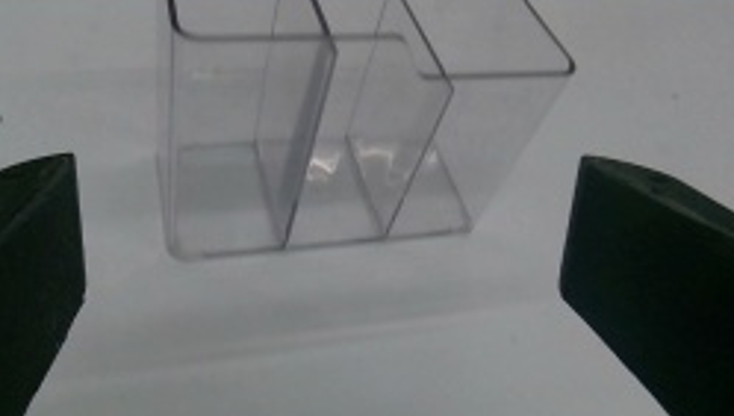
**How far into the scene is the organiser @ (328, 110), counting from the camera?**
About 20.6 centimetres

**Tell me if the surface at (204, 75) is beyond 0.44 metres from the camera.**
No

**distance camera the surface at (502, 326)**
About 24.9 centimetres

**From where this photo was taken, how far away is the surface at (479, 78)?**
About 20.7 centimetres

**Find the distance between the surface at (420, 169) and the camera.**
About 23.6 centimetres

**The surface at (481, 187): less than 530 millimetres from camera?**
Yes

